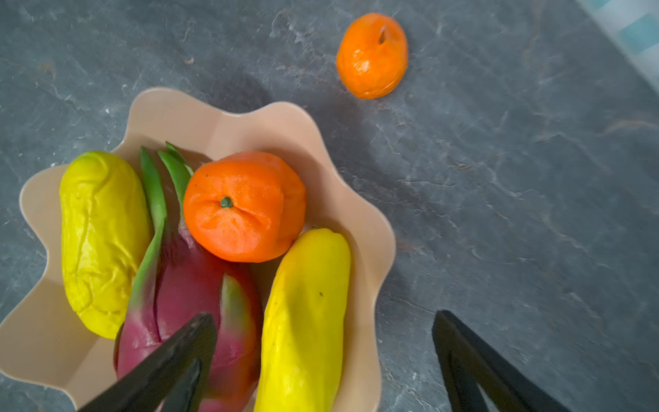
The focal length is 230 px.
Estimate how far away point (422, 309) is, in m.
0.208
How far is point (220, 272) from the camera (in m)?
0.148
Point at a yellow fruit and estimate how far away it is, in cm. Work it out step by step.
Position in the image: (303, 321)
Opposite edges: (264, 317), (343, 325)
Span in pixels = sqrt((343 - 264)^2 + (325 - 317)^2) = 79 px
True span: about 4.8 cm
Distance from the camera = focal length * true span / span in pixels = 230 * 4.8 / 79 = 14.0 cm
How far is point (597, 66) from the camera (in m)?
0.222
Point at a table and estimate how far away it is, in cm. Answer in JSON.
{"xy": [534, 214], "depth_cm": 21.3}
